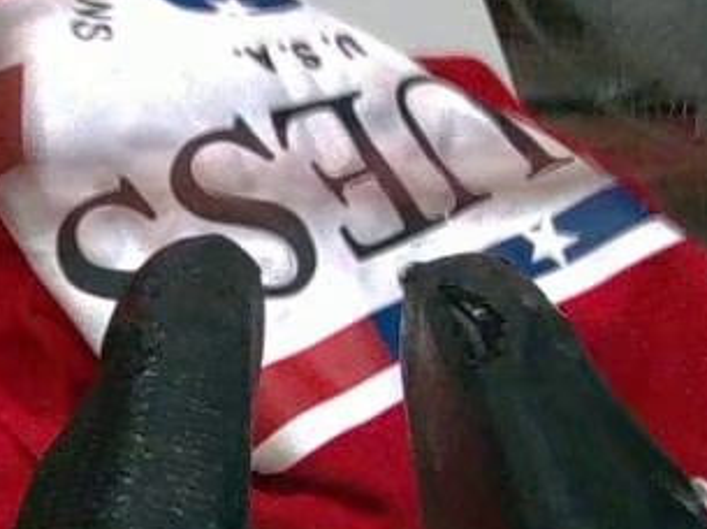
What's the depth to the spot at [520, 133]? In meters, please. approx. 0.227 meters
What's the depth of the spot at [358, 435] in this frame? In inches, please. approx. 6.7 inches
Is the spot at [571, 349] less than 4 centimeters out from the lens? nope
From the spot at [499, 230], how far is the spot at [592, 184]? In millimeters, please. approx. 29 millimeters
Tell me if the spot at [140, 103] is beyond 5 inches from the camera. yep
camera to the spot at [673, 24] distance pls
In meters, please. approx. 0.616 meters
